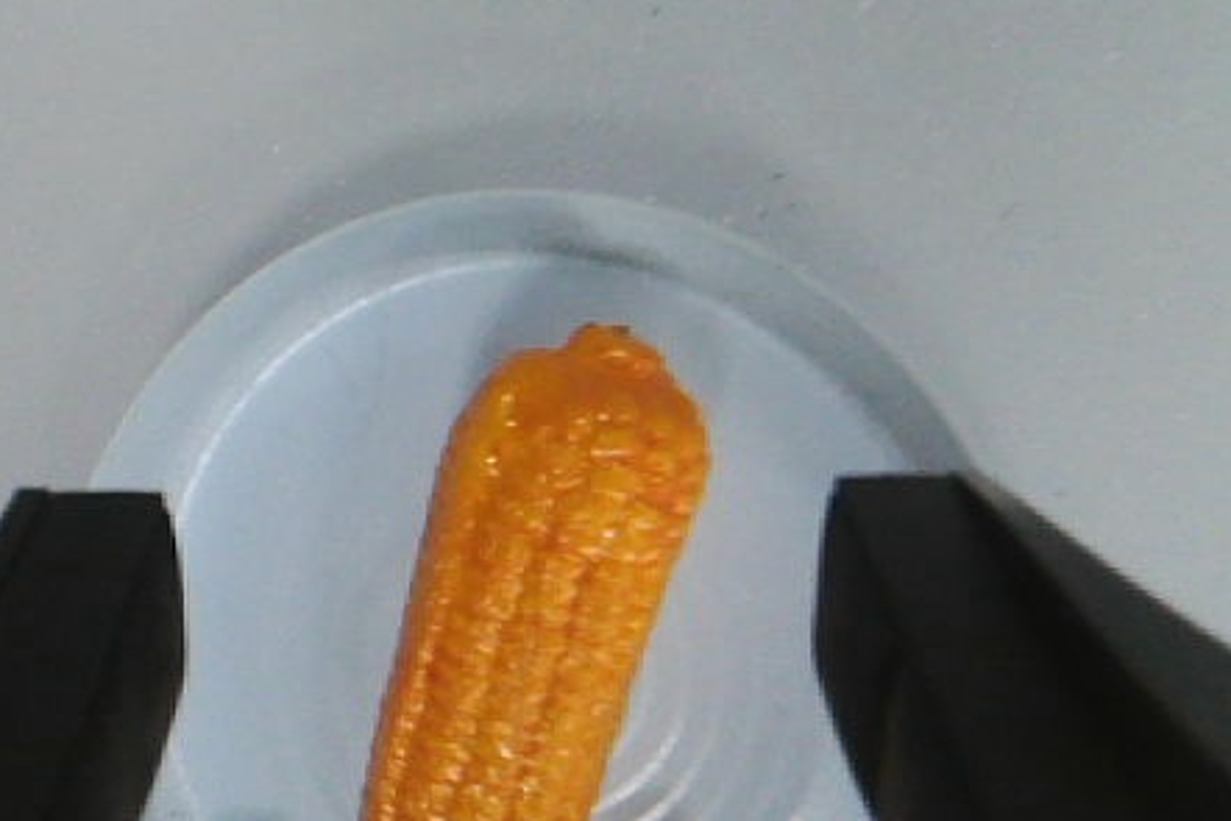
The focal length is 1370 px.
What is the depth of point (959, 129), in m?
0.252
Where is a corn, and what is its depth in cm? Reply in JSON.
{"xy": [575, 463], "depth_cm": 22.0}
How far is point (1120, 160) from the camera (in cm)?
24.7
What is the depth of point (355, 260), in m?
0.260
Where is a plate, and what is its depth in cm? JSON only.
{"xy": [291, 429], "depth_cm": 27.6}
